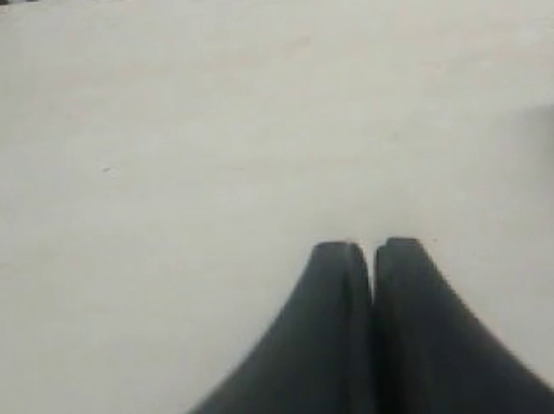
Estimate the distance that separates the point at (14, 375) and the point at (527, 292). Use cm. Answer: 22.2 cm or so.
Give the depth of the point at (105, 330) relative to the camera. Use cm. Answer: Looks like 39.5 cm.
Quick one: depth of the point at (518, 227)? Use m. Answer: The depth is 0.406 m.
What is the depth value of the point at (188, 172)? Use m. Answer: About 0.483 m.
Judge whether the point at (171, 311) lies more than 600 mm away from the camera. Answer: nope
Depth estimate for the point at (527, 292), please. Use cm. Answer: Depth: 37.2 cm.
